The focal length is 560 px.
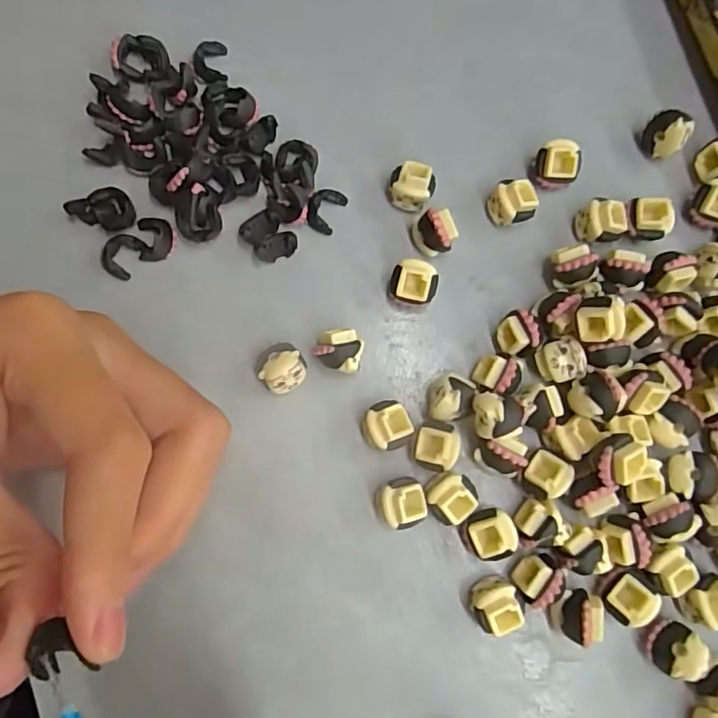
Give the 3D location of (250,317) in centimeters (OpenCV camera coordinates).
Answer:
(-3.9, -1.5, 20.3)

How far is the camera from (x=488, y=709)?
0.603 ft

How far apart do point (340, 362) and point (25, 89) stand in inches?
6.37

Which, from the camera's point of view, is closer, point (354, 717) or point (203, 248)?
point (354, 717)

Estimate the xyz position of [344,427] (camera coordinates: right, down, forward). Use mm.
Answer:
(-5, 24, 197)

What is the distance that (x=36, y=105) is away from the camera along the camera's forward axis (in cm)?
21.5

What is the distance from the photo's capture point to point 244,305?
20.3cm

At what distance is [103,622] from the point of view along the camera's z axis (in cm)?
11.6

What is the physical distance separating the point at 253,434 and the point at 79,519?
3.14 inches

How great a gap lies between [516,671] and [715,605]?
0.217 feet

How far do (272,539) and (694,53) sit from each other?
0.25m

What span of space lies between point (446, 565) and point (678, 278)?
128 mm

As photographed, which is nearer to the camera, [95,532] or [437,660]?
[95,532]

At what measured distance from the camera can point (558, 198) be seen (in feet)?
0.70

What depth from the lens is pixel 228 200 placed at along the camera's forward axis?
0.667 ft

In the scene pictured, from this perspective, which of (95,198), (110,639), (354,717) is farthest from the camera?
(95,198)

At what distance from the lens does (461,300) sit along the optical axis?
0.21 m

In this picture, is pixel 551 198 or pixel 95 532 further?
pixel 551 198

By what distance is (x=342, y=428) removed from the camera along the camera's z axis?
0.646 ft

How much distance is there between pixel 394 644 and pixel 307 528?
0.05 meters

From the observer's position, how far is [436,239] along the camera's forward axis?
0.20 metres

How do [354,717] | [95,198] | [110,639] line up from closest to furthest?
[110,639], [354,717], [95,198]

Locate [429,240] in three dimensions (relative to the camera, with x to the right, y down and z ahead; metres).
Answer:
(0.025, -0.042, 0.198)
